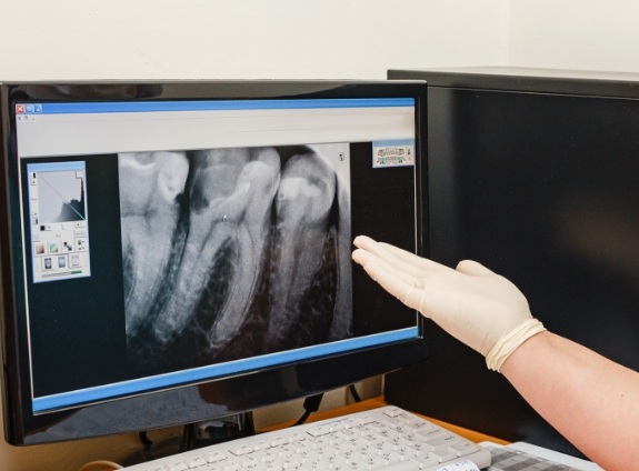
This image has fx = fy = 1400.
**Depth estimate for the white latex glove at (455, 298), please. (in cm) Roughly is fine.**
Around 127 cm.

